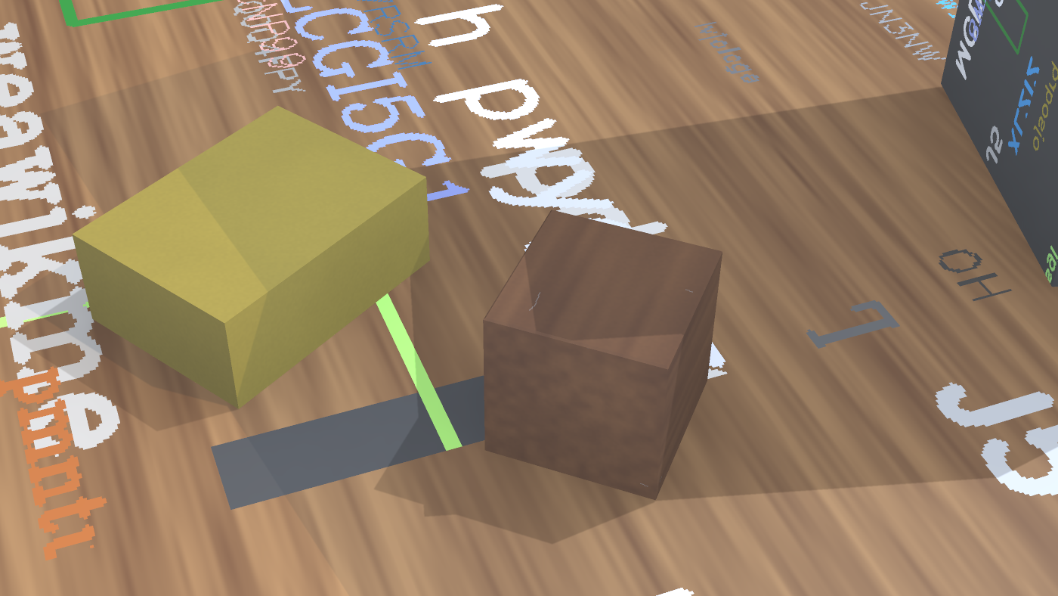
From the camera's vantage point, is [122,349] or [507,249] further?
[507,249]

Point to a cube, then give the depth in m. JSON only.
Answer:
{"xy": [599, 352], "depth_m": 0.236}

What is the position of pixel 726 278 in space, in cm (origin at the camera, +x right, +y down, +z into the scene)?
(3.8, -0.4, 29.6)

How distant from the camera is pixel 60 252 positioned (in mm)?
300

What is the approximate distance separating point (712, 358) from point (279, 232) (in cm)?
8.2

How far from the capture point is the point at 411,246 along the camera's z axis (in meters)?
0.292

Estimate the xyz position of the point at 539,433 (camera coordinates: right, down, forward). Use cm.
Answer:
(0.2, 2.2, 25.3)

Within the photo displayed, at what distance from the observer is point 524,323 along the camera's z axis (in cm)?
24.0

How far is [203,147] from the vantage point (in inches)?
12.90

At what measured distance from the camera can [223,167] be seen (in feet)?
0.944

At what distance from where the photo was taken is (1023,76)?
301 mm

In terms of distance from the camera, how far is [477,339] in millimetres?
282

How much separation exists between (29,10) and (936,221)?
0.219 meters

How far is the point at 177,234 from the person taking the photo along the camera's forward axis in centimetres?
27.3

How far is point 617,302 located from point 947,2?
0.176m

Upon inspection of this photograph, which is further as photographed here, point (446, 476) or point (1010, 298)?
point (1010, 298)

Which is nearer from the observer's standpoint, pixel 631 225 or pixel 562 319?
pixel 562 319

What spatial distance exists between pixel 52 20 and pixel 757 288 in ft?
0.610
